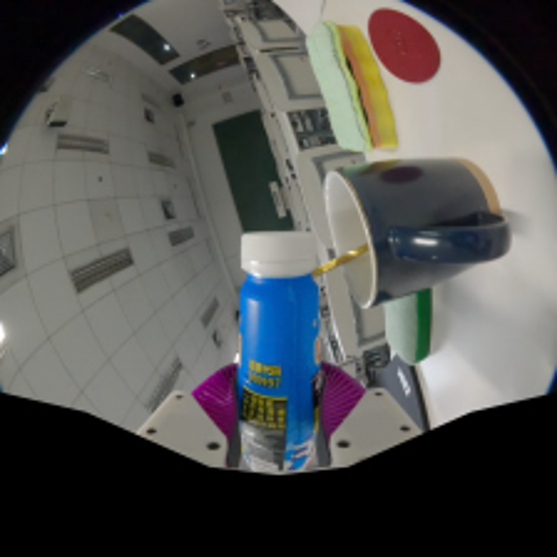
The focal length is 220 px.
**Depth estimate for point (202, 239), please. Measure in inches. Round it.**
240 in

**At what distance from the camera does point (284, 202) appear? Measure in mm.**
5313 mm

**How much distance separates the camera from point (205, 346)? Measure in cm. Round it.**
442 cm

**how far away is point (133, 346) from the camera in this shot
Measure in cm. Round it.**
244 cm

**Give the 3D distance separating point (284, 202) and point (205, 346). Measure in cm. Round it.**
395 cm

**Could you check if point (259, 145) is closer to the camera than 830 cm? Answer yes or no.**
yes

